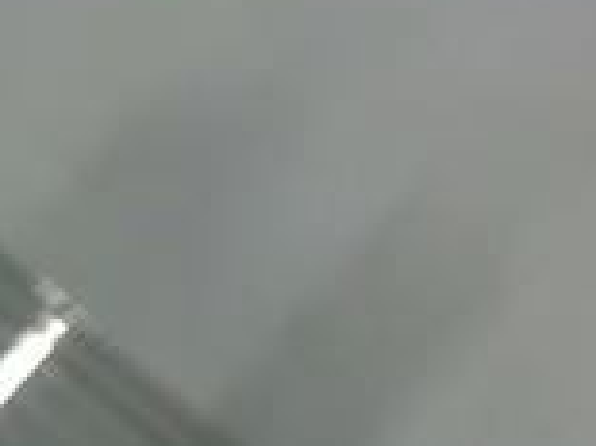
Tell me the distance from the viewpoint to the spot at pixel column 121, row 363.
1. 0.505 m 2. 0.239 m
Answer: 2
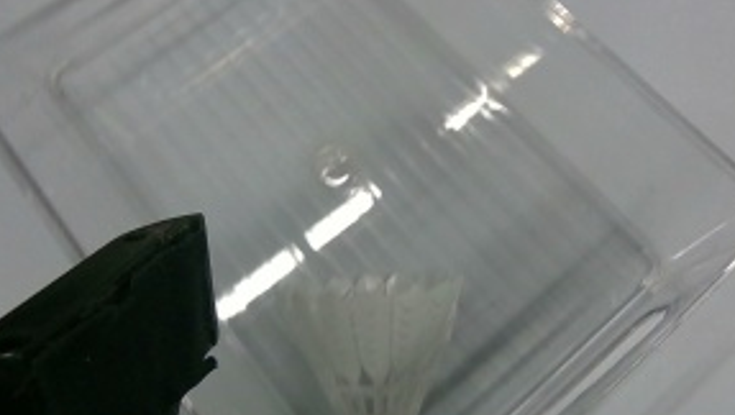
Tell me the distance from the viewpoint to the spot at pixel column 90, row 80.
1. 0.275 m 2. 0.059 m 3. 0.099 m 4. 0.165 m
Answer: 1
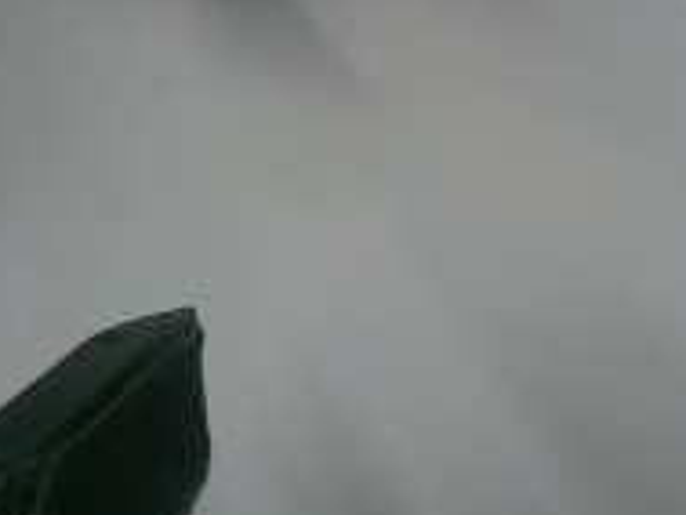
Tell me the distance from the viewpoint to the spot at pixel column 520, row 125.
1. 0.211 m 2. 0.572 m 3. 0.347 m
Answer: 1
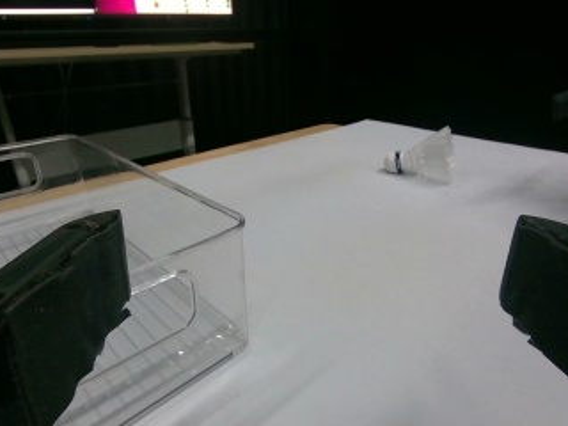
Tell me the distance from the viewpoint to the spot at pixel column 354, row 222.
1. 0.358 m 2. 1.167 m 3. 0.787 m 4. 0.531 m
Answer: 1
